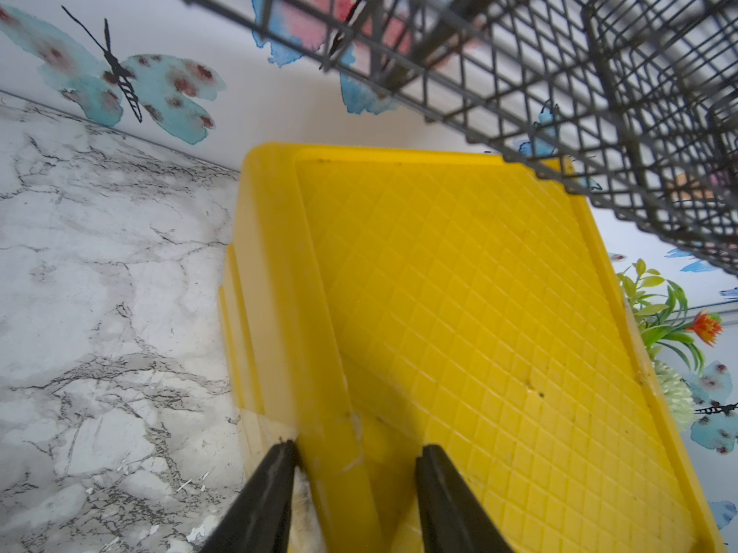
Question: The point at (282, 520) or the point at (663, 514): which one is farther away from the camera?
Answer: The point at (663, 514) is farther.

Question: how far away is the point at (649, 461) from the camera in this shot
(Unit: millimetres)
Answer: 146 mm.

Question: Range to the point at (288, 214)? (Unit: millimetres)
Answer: Roughly 88 mm.

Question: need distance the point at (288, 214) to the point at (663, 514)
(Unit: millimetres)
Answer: Approximately 197 mm.

